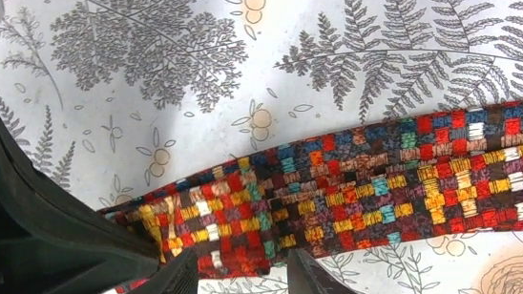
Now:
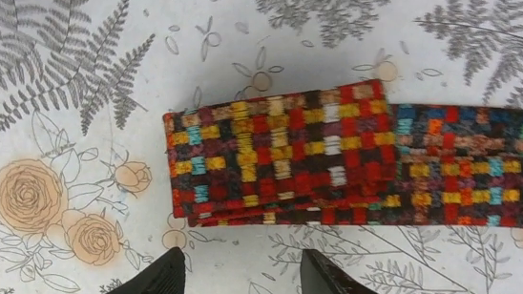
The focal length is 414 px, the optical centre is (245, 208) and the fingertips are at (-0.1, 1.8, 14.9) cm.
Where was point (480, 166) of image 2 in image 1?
[364, 189]
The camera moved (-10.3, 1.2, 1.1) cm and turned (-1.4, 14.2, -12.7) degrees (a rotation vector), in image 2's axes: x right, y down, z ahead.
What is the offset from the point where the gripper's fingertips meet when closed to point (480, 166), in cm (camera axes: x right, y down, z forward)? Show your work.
Same point in image 1: (364, 189)
Lens distortion: small
Corrected for the turn = (364, 189) rotated by (1.4, -14.2, 12.7) degrees = (261, 194)
Shift in x = 261 - 480 = -219 px
Pixels from centre = 261 - 245 = 16 px
Depth = (focal length × move right - pixels from centre × move ahead) / shift = (414 × (-10.3) - 16 × 1.1) / (-219) = (-4264.2 - 17.6) / (-219) = -4281.8 / (-219) = 19.6 cm
Right of the camera = (x - centre x) × depth / focal length = (480 - 245) × 19.6 / 414 = 11.1 cm
Down from the camera = (y - centre y) × depth / focal length = (166 - 208) × 19.6 / 414 = -2.0 cm
Offset = (right, down, depth) - fingertips = (11.1, -2.0, 19.6) - (-0.1, 1.8, 14.9) = (11.2, -3.8, 4.7) cm
Between the fingers? no
